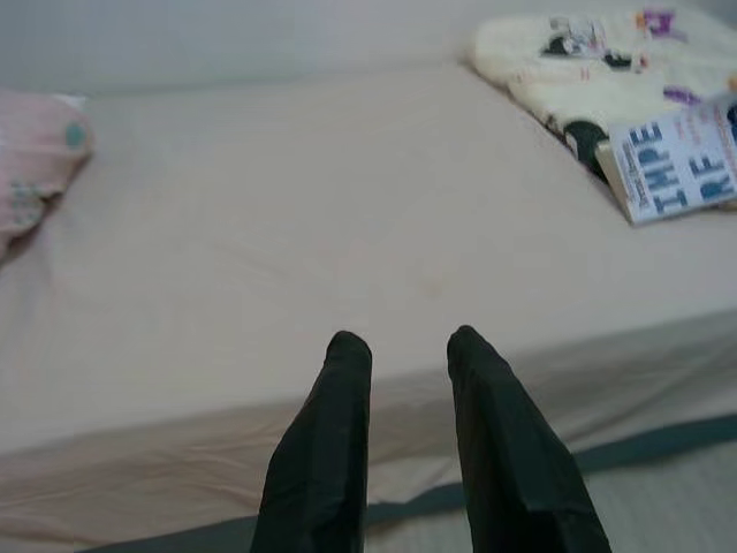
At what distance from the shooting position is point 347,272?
58.6 cm

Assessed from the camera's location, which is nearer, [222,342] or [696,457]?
[222,342]

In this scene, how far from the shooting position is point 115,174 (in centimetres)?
79.2

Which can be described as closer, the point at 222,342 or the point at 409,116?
the point at 222,342

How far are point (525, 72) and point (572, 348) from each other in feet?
1.994

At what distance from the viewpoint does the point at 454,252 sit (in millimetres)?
603

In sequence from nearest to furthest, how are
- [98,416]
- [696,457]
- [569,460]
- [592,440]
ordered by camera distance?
1. [569,460]
2. [98,416]
3. [592,440]
4. [696,457]

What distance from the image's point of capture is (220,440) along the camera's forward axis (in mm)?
501

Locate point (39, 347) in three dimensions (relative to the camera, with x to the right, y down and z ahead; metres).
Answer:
(-0.381, 0.083, 0.533)

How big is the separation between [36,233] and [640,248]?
2.769 feet

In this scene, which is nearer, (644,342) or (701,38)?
(644,342)

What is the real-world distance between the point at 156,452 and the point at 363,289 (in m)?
0.287

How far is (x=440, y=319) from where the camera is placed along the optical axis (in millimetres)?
529

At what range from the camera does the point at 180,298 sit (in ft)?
1.881

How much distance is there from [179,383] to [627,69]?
0.939m

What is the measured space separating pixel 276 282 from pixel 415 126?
0.432m

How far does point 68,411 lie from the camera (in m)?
0.474

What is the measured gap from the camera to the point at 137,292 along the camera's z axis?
58.8cm

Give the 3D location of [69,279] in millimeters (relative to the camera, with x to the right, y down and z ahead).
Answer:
(-397, 6, 612)

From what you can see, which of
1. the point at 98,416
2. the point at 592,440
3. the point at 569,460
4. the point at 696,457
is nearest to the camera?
the point at 569,460

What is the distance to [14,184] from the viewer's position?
0.631 m

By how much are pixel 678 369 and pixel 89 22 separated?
3.797 feet

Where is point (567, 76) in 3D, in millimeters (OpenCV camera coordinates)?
(356, -362, 850)
